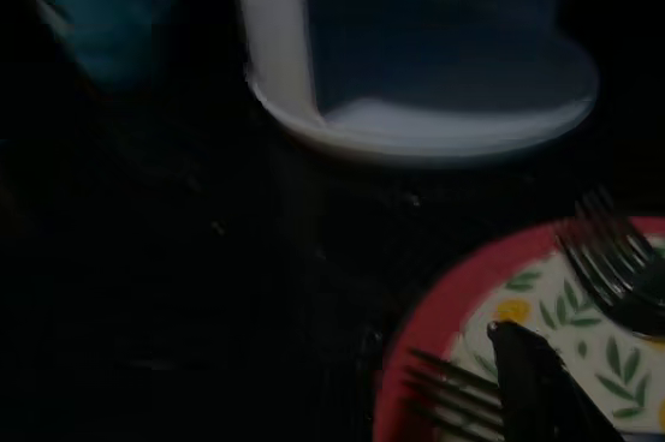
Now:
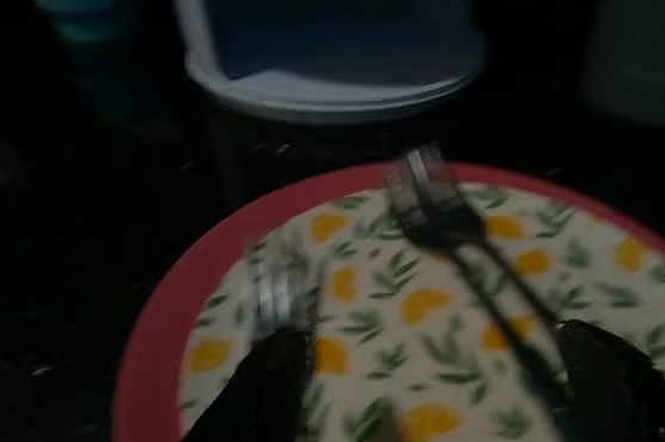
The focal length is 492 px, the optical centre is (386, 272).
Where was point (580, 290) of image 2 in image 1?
out of view
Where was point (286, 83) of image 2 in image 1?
[385, 122]
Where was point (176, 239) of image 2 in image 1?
[361, 369]
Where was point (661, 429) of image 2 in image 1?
on the gripper
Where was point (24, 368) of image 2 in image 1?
out of view
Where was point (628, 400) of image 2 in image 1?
on the gripper
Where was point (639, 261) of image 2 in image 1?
out of view
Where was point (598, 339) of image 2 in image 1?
on the gripper
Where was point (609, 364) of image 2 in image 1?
on the gripper
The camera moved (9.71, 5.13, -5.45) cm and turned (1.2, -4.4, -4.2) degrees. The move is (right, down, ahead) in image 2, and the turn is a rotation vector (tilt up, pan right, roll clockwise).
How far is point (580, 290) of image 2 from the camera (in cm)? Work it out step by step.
Same point in image 1: out of view, so can't triangulate
Depth by eye ≈ 20.0 cm
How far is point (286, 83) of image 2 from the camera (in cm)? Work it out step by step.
Same point in image 1: (385, 122)
Lens distortion: small
With the camera's turn undone = (385, 122) rotated by (-1.2, 4.4, 4.2) degrees = (433, 134)
Parallax in x = 433 - 286 = 147 px
Pixels from centre = 433 - 386 = 47 px
Depth = (focal length * move right - pixels from centre * move ahead) / parallax = (492 * 9.71 - 47 * (-5.45)) / 147 = (4777.32 - (-256.15)) / 147 = 5033.47 / 147 = 34.2 cm
